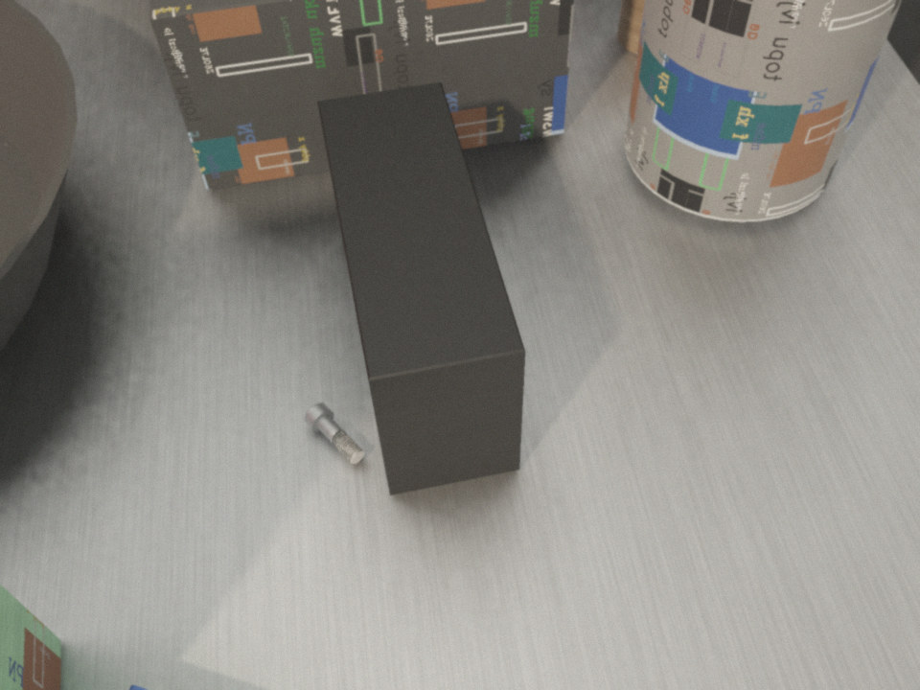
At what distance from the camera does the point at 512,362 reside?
0.222 meters

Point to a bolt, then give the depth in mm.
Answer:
(333, 431), 267 mm

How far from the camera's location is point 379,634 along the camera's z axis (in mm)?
238

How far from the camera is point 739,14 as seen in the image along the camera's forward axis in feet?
0.841

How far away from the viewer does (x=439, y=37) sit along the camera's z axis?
30.5 cm

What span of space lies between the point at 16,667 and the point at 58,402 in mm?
95

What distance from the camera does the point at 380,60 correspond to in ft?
1.009

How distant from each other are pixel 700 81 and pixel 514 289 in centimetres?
8.5

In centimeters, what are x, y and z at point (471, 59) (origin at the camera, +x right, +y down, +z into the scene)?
(0.4, -9.6, 31.4)

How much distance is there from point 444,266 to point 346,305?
76 millimetres

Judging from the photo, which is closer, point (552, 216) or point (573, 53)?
point (552, 216)

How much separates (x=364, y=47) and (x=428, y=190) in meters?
0.078

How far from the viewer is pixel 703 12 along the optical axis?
0.862ft

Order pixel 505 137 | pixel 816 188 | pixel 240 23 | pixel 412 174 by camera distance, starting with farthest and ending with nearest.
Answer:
pixel 505 137, pixel 816 188, pixel 240 23, pixel 412 174

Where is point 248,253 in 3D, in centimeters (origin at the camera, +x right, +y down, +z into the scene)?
(-7.2, -3.1, 31.8)

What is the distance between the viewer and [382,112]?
0.271 m

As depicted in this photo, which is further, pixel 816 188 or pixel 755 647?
pixel 816 188

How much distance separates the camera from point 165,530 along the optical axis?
0.257 m
